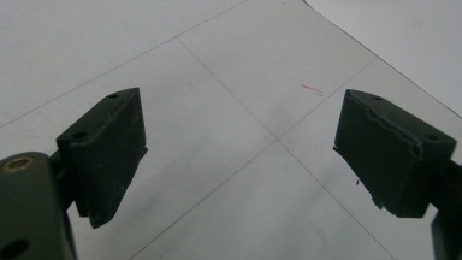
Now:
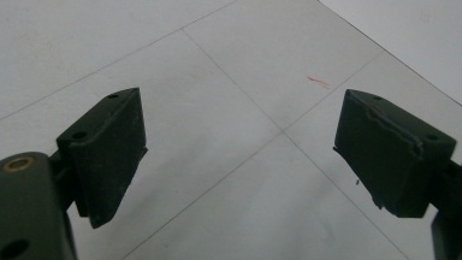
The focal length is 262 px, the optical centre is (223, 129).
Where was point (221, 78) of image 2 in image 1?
[216, 87]
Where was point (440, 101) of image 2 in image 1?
[433, 108]
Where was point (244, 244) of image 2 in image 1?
[239, 254]
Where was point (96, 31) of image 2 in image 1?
[91, 40]
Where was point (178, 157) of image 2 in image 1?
[173, 166]
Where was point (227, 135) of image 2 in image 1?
[222, 143]
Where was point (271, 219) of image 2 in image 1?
[265, 228]
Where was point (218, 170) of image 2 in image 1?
[212, 179]
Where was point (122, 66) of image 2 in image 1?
[116, 75]
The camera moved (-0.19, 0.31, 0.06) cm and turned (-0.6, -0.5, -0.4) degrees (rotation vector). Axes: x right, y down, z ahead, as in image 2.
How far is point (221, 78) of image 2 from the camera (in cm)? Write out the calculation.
In image 1: (216, 87)
Lens distortion: small
Without the rotation = (216, 87) rotated by (0.6, 0.5, 0.4) degrees = (219, 84)
Parallax in y = 84 − 78 = 6 px, too small to triangulate
Depth by eye ≈ 15.1 cm
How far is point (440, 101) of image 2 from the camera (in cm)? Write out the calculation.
In image 1: (433, 108)
Lens distortion: small
Without the rotation = (433, 108) rotated by (0.6, 0.5, 0.4) degrees = (437, 107)
Parallax in y = 107 − 101 = 6 px, too small to triangulate
Depth by eye ≈ 15.4 cm
